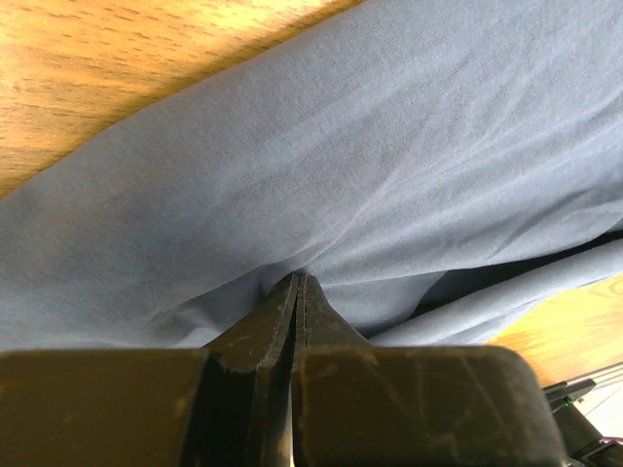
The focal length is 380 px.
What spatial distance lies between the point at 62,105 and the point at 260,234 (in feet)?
0.21

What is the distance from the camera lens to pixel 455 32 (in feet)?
0.36

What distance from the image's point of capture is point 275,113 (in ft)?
0.34

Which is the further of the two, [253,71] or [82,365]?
[253,71]

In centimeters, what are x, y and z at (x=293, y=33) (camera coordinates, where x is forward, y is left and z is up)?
(9.3, 0.5, 5.1)

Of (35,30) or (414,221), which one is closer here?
(35,30)

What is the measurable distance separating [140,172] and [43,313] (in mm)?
56

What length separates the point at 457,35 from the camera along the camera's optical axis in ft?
0.36

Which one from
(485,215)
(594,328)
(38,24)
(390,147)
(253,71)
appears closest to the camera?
(38,24)

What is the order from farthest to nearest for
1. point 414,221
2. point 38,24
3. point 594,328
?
1. point 594,328
2. point 414,221
3. point 38,24

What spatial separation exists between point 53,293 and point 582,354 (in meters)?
0.52

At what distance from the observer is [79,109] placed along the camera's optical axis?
8.4cm

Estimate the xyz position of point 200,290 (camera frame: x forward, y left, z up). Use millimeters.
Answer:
(133, 40, -18)

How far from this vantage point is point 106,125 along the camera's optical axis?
0.09 m

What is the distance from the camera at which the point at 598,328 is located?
0.39 m

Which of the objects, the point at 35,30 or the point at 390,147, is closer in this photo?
the point at 35,30

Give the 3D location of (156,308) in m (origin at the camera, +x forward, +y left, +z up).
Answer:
(0.130, 0.054, -0.024)

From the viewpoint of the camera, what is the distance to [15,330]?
115 millimetres

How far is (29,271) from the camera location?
103 mm

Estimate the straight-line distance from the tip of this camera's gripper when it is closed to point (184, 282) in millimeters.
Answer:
43

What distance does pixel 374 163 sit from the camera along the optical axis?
0.411 ft

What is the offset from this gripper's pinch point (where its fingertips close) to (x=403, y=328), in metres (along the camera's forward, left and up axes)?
(0.054, -0.054, -0.032)

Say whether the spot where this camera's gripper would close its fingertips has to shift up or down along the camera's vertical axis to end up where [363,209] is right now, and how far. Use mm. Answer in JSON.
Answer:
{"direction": "up", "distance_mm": 27}

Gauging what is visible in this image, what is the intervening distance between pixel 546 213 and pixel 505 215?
0.102 ft

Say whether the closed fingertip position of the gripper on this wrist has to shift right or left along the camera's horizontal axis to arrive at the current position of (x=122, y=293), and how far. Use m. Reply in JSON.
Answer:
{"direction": "left", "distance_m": 0.055}

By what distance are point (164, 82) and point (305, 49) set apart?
0.115ft

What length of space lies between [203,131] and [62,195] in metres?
0.04
